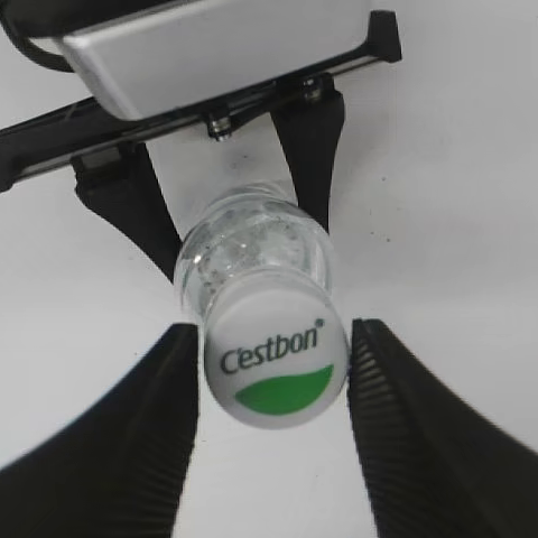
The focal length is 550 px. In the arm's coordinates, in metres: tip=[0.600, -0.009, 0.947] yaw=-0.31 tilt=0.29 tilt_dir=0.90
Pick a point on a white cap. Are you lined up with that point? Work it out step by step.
White cap: at (275, 368)
Going straight down, the gripper lands at: (277, 363)
Offset right in the picture ≈ -0.001 m
Offset up in the picture ≈ 0.001 m
Picture right, in the arm's axes = (cos(yaw), sin(yaw)) = (cos(-0.31), sin(-0.31)) = (0.952, -0.305)
Picture up, in the arm's axes = (-sin(yaw), cos(yaw)) = (0.305, 0.952)
Move = offset right × picture right + offset up × picture up = -0.001 × (0.952, -0.305) + 0.001 × (0.305, 0.952) = (-0.001, 0.001) m
Target = tip + move = (0.600, -0.009) + (-0.001, 0.001) = (0.599, -0.008) m
Length of the move = √((-0.001)² + 0.001²) = 0.001 m
Lined up (within 0.02 m)? 0.001 < 0.02, so yes
